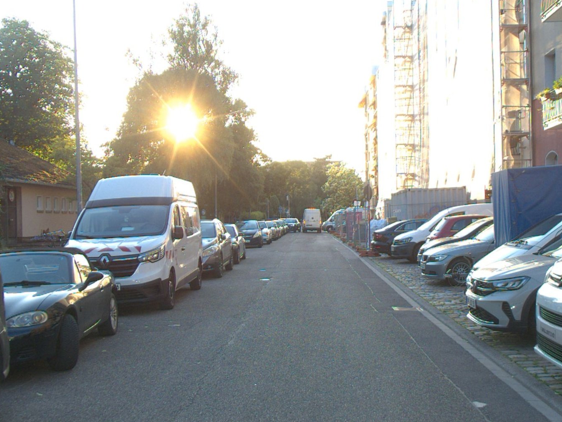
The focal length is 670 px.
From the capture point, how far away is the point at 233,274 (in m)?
20.0

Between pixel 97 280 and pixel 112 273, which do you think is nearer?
pixel 97 280

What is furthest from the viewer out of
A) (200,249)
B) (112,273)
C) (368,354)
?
(200,249)

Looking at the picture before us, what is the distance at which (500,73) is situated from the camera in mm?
25973

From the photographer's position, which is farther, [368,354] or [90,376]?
[368,354]

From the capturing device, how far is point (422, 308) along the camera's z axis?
40.7ft

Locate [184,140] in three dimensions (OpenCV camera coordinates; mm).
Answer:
(-6420, -4473, 45217)

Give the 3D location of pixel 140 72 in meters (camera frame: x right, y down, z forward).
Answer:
(-9.42, -8.92, 46.08)

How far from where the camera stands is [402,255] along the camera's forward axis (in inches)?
885

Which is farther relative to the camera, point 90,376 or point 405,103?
point 405,103

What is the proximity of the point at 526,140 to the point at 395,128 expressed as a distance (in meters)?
21.2

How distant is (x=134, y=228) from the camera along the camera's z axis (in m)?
13.8

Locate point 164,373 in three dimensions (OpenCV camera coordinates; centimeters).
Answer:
(-118, 157, 688)

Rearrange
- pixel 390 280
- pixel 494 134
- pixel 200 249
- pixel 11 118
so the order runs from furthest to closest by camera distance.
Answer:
pixel 11 118
pixel 494 134
pixel 390 280
pixel 200 249

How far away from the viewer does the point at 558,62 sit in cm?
2370

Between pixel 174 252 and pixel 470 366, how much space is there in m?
6.61

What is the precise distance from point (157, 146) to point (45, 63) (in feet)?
29.8

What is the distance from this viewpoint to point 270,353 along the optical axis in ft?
25.6

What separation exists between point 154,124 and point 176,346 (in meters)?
35.2

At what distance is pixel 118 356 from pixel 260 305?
485cm

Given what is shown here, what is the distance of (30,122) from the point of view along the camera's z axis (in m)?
47.1

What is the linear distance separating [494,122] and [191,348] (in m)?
21.7

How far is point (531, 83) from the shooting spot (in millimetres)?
26296
